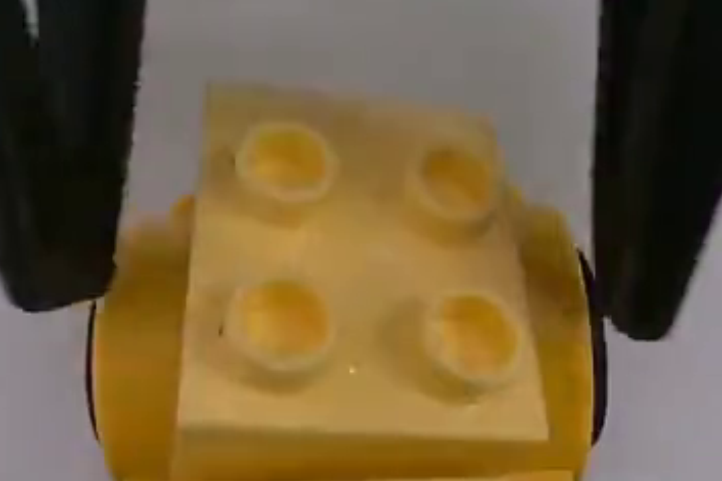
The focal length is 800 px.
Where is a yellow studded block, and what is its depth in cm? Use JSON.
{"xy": [358, 336], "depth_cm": 7.2}
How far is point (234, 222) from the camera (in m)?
0.076
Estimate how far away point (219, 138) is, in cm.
8.0
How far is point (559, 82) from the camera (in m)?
0.154
